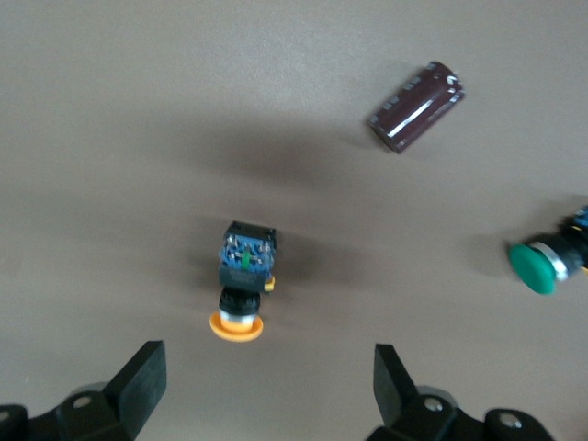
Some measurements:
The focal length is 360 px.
the small yellow-capped push button @ (243, 277) vs the dark maroon cylinder @ (419, 105), which is further away
Looking at the small yellow-capped push button @ (243, 277) and the dark maroon cylinder @ (419, 105), the one further back is the small yellow-capped push button.
Depth to the green-capped button @ (542, 262), please. No need to be exact.
From the look of it, the green-capped button @ (542, 262) is 24 centimetres from the camera.
For this image, determine the depth of the point at (202, 19). No need to be exact.
From the look of it, the point at (202, 19) is 22 centimetres from the camera.
I want to know how far the point at (211, 84) is from the camera. No need to be exact.
In this image, the depth of the point at (211, 84) is roughly 23 centimetres.
dist the small yellow-capped push button @ (243, 277) to the green-capped button @ (542, 262)? No need to be exact.
The direct distance between the small yellow-capped push button @ (243, 277) and the green-capped button @ (542, 262) works out to 20 centimetres.
please estimate depth for the point at (339, 170)
No need to be exact.
From the look of it, the point at (339, 170) is 25 centimetres from the camera.
Depth of the point at (548, 239) from the viewer? No need to be exact.
From where the picture was taken, the point at (548, 239) is about 25 centimetres away.
